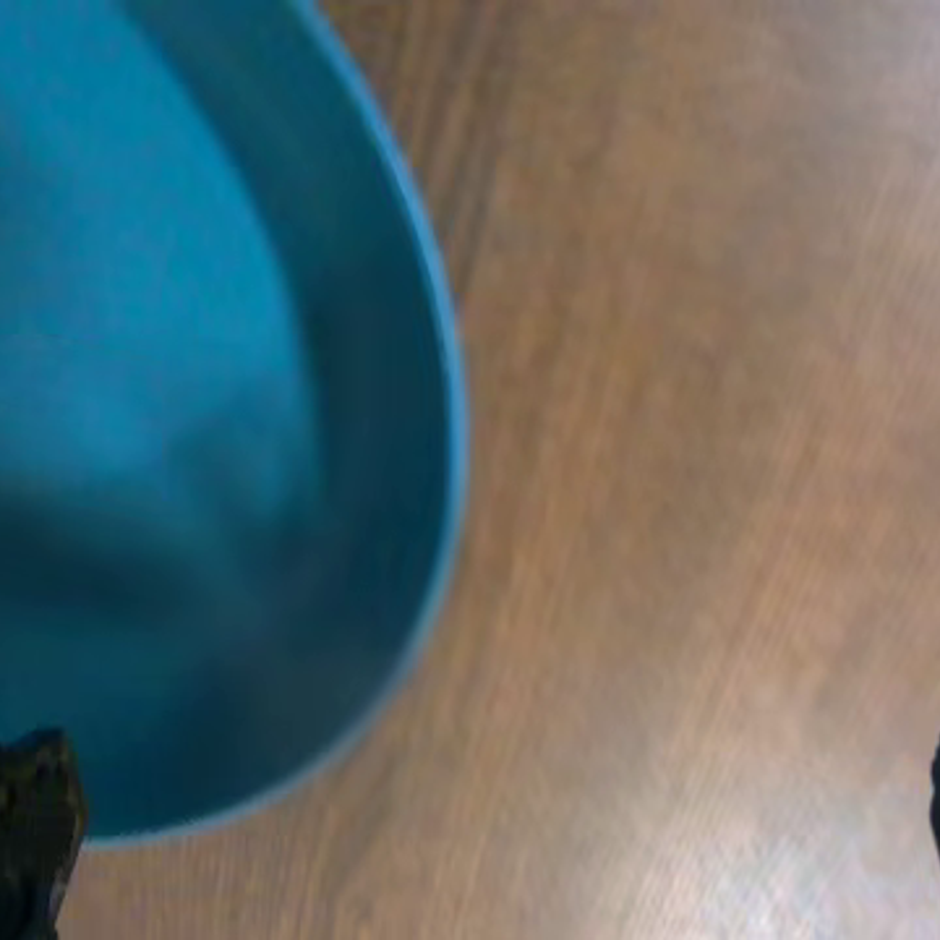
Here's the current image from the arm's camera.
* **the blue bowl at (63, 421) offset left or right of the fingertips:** left 4 inches
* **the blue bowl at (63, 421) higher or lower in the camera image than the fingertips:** higher
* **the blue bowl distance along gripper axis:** 4 inches
